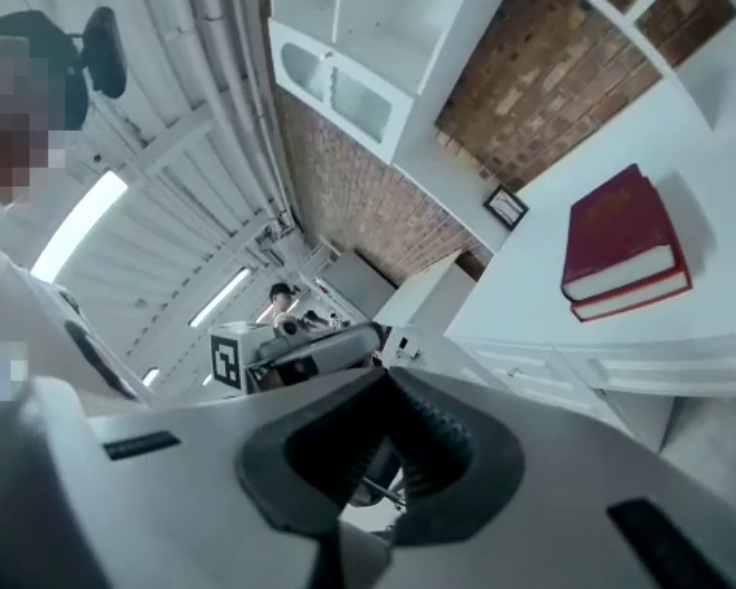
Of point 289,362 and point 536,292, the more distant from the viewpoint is point 536,292.
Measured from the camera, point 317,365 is 8.2 inches away.
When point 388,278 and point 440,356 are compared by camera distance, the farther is point 388,278.
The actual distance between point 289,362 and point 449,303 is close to 50.2 inches.
